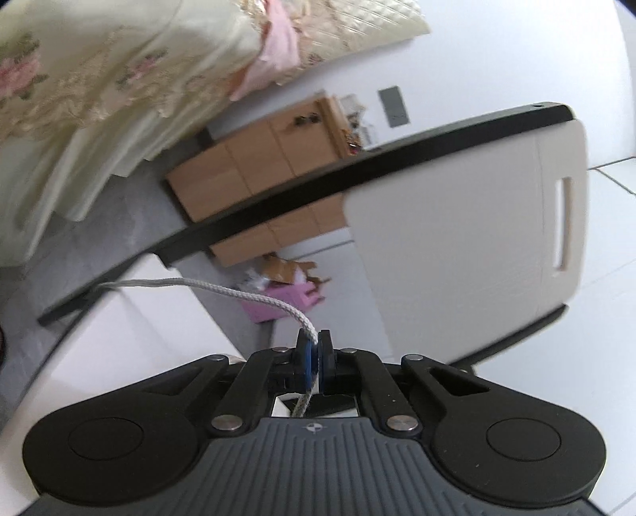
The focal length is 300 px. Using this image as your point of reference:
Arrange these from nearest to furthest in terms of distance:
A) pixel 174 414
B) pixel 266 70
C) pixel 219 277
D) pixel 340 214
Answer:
pixel 174 414, pixel 266 70, pixel 340 214, pixel 219 277

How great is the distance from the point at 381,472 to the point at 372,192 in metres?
0.248

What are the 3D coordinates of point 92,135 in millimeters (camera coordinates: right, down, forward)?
(-241, -142, 234)

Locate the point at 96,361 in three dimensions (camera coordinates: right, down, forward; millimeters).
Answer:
(-158, 70, 167)

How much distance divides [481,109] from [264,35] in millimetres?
1145

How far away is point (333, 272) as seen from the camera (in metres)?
1.337

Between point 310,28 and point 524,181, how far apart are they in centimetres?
93.4

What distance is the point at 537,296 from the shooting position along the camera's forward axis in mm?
346

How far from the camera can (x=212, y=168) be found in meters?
0.827

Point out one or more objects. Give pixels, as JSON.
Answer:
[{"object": "grey-white braided shoelace", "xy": [239, 293]}]

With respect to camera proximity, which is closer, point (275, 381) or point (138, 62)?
point (275, 381)

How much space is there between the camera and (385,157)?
242 millimetres

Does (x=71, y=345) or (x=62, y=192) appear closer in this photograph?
(x=71, y=345)

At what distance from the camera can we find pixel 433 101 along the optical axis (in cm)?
106.4

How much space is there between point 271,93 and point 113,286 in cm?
111.2

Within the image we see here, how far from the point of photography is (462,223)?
0.284 m

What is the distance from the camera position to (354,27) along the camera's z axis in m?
0.788

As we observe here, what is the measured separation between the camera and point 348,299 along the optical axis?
1169 mm
